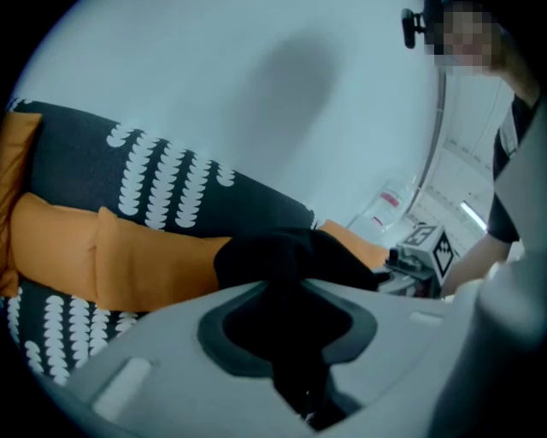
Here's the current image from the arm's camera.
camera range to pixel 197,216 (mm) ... 273
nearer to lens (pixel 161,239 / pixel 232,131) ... pixel 161,239
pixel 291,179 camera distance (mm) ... 459
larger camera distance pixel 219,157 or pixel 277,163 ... pixel 277,163
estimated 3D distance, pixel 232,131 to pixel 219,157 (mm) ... 75
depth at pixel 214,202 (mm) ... 294
